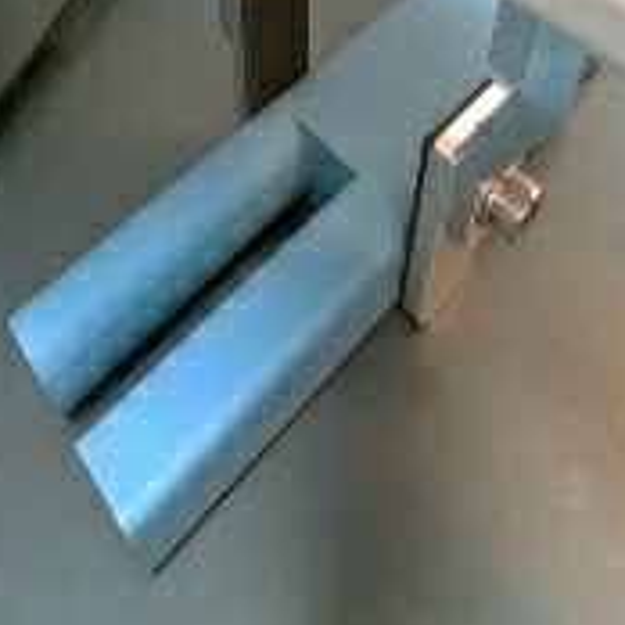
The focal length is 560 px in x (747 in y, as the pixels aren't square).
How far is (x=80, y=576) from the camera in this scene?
4.42 inches

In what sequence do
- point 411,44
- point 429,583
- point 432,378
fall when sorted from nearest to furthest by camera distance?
point 429,583 → point 432,378 → point 411,44

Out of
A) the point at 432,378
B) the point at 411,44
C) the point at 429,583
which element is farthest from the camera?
the point at 411,44

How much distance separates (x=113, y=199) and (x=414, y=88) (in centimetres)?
8.9

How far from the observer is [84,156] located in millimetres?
167

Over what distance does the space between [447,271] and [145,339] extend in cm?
7.5

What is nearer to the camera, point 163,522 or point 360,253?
point 163,522

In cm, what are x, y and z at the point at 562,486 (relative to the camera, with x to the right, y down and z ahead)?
(5.3, 2.7, 11.8)

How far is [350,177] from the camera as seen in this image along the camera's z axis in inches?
5.83

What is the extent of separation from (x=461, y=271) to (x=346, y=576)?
0.203 ft

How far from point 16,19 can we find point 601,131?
0.598 feet

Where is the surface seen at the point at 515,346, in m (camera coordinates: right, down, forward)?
(0.048, 0.006, 0.133)

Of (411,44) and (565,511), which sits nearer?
(565,511)

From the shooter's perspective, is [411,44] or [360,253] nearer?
[360,253]

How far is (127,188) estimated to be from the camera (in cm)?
16.0

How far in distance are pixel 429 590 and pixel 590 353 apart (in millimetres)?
59

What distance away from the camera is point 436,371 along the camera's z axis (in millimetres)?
131

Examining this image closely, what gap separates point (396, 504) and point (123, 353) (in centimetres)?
7.2

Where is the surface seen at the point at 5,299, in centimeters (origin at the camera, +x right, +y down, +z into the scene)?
(-7.9, -0.2, 14.3)

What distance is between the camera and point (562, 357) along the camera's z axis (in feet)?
0.433

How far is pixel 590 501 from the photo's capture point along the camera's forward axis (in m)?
0.116

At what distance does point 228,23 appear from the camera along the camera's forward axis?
15.2 centimetres

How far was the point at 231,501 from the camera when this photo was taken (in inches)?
4.66
